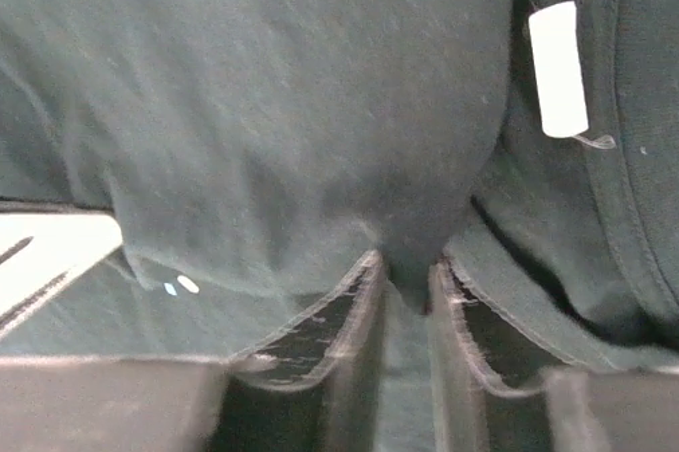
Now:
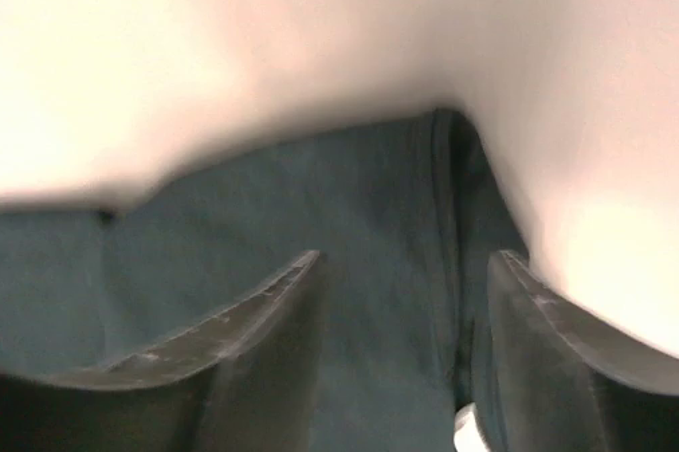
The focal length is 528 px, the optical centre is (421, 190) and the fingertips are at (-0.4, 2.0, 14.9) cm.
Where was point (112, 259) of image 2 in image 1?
out of view
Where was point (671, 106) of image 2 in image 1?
out of view
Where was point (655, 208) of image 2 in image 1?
out of view
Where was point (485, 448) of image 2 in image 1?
[581, 93]
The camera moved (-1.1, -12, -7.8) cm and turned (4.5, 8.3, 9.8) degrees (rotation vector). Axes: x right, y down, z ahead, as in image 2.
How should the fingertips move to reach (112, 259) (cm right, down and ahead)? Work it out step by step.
Match in image 1: out of view, so can't triangulate
Depth ≈ 21.5 cm
Right of the camera ≈ -12.8 cm
Down from the camera ≈ 2.8 cm
Offset = (right, down, depth) − fingertips = (-12.8, 2.8, 21.5) − (-0.4, 2.0, 14.9) = (-12.4, 0.8, 6.6) cm
Between the fingers? no
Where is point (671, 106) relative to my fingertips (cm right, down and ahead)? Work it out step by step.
Match in image 1: out of view, so can't triangulate
Depth ≈ 15.1 cm
Right of the camera = (x − centre x) × depth ÷ focal length = (671 − 421) × 15.1 ÷ 528 = 7.1 cm
Down from the camera = (y − centre y) × depth ÷ focal length = (106 − 190) × 15.1 ÷ 528 = -2.4 cm
Offset = (right, down, depth) − fingertips = (7.1, -2.4, 15.1) − (-0.4, 2.0, 14.9) = (7.5, -4.4, 0.2) cm
Between the fingers? no
